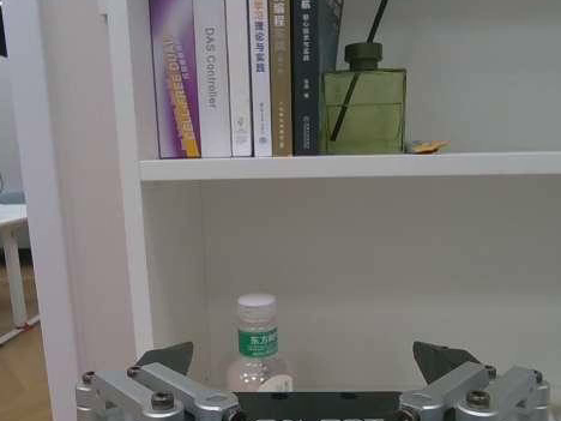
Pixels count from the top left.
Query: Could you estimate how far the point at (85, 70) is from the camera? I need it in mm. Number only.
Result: 663
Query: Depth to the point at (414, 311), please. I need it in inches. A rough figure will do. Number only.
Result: 26
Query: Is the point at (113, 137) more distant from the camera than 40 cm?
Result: Yes
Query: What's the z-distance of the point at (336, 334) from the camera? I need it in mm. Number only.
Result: 679
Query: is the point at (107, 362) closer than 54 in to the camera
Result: Yes
